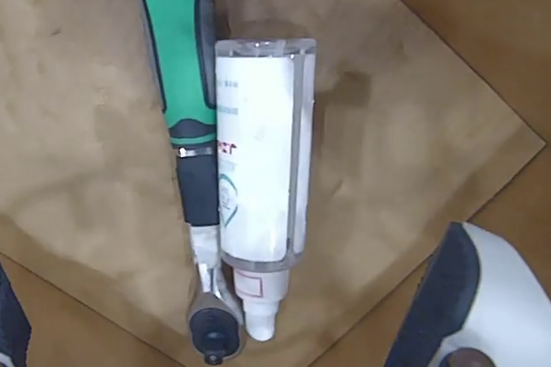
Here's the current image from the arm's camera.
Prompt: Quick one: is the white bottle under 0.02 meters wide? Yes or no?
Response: no

